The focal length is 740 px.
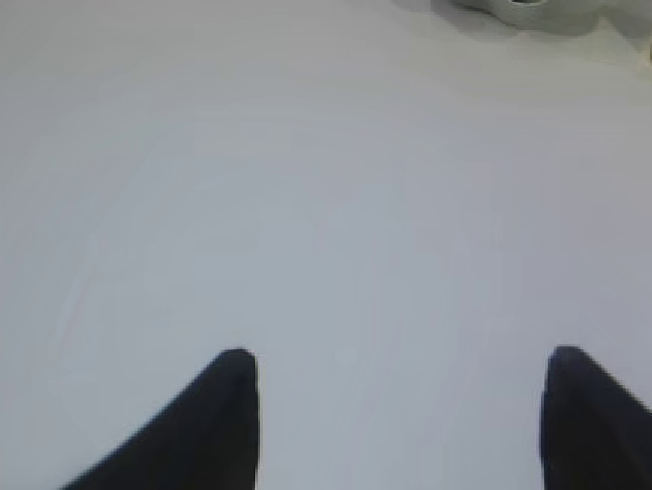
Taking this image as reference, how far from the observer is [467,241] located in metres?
0.424

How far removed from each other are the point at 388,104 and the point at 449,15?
0.110 m

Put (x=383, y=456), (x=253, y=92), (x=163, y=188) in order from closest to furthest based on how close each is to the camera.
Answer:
(x=383, y=456) → (x=163, y=188) → (x=253, y=92)

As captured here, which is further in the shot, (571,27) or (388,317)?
(571,27)

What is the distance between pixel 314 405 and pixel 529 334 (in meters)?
0.119

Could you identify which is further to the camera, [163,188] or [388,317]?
[163,188]

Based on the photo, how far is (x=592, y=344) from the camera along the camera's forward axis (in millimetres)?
384

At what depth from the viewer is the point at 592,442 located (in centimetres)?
9.3

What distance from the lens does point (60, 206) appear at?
44.3 cm

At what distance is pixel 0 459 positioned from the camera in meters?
0.359

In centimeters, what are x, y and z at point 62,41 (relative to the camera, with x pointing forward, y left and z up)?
(52.8, 18.3, 14.2)

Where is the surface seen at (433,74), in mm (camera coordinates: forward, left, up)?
(509, -75, 120)

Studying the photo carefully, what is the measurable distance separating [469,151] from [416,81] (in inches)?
2.83

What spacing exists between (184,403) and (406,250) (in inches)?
12.86

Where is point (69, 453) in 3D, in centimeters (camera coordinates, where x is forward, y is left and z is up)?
(36.0, 11.7, -9.5)

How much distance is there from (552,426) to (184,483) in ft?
0.183

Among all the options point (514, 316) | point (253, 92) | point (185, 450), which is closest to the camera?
point (185, 450)

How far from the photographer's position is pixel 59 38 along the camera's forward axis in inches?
20.87

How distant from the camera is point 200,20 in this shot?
1.781 ft

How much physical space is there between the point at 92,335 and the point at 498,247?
0.224m

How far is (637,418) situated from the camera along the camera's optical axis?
0.303ft

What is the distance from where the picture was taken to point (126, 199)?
446mm

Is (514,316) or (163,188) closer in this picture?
(514,316)
